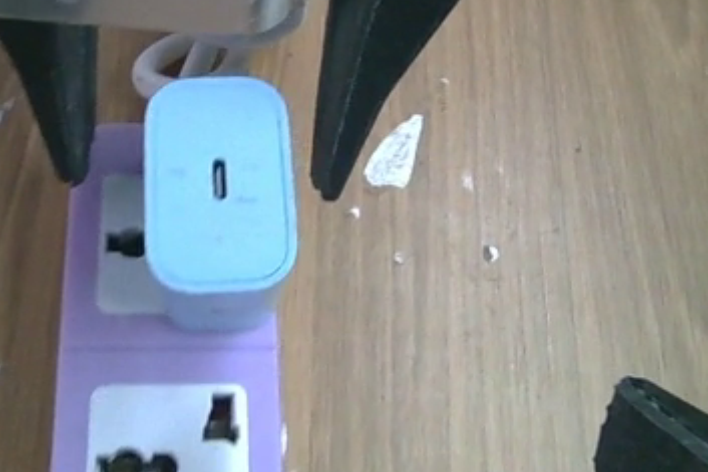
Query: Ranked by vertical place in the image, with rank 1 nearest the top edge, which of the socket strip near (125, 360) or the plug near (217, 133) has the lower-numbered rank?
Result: the plug
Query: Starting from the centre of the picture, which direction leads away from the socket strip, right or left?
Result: right
